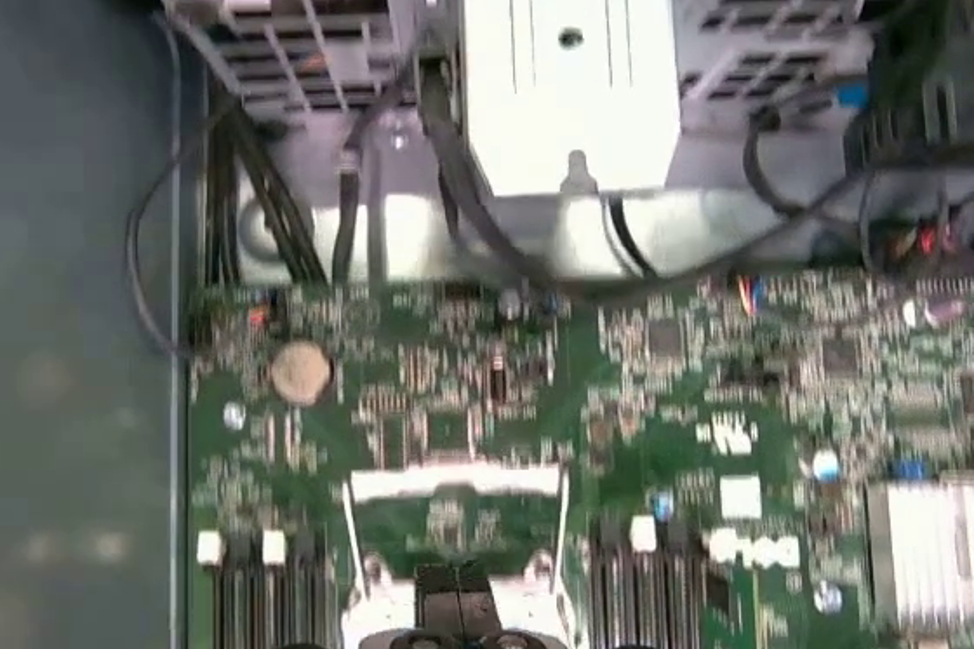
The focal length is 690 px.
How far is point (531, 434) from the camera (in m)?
0.23
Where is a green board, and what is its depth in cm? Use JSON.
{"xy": [392, 428], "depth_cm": 23.3}
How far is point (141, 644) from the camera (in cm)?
20.1
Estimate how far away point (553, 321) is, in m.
0.23
